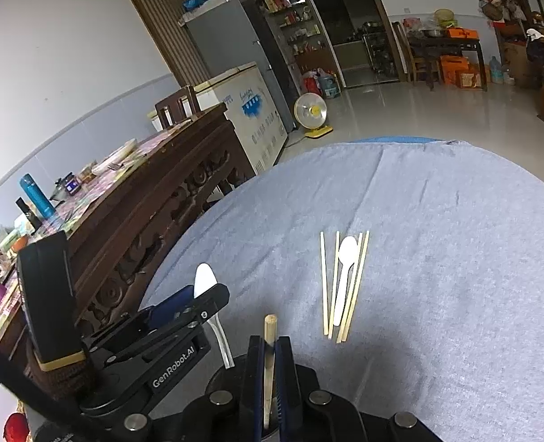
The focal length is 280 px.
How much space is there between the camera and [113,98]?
5.132ft

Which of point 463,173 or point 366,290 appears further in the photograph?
point 463,173

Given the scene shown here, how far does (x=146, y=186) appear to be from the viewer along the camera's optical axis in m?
0.587

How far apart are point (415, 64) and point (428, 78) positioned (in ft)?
1.131

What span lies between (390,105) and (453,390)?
3229 millimetres

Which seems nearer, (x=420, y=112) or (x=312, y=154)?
(x=312, y=154)

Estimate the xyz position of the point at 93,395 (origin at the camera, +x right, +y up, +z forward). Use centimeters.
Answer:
(-8.7, -7.9, 9.1)

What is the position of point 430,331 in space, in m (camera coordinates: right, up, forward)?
(0.185, -0.118, 0.260)

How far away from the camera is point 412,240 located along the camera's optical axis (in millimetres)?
379

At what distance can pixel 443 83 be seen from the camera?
308.8cm

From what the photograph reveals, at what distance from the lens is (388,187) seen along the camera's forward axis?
504mm

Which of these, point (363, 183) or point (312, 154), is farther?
point (312, 154)

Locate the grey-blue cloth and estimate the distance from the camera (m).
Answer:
(463,269), 0.303 m

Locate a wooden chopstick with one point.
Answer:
[269,328]

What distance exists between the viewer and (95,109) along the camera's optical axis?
142.1 cm

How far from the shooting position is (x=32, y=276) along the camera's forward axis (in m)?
0.087

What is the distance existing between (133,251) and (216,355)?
12.65 inches

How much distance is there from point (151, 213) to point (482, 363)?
2.174 feet

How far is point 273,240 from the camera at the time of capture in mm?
499
